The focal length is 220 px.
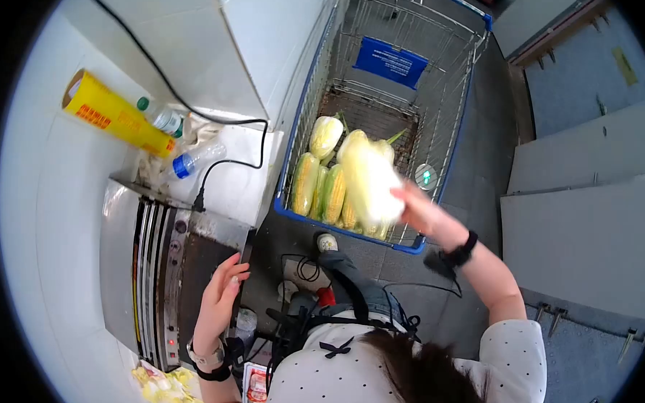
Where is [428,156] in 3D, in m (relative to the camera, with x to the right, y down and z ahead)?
(0.362, -0.155, 0.693)

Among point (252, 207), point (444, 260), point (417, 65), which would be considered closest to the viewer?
point (444, 260)

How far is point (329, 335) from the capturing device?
354mm

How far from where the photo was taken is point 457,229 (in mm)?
314

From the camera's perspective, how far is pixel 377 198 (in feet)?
1.142

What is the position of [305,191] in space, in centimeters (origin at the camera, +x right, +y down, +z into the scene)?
(-5.0, -3.0, 65.1)

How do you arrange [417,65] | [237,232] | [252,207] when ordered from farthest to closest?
[417,65] → [252,207] → [237,232]

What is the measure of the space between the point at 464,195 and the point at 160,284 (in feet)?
5.998

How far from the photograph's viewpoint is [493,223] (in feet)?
4.404

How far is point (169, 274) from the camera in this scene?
41.6cm

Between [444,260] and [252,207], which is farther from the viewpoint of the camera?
[252,207]

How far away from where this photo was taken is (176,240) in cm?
42.8

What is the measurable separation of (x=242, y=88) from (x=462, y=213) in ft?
5.294

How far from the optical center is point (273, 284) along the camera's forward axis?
1.316 metres

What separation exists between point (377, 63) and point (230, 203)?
2.429ft

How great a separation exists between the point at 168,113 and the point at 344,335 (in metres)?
0.622

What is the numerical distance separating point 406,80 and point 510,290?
83.3cm

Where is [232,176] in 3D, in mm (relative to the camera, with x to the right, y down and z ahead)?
(-241, -66, 561)

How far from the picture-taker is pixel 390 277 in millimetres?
1297

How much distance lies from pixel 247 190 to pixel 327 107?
56.9 centimetres

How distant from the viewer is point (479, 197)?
1.423m

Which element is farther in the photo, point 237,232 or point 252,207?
point 252,207
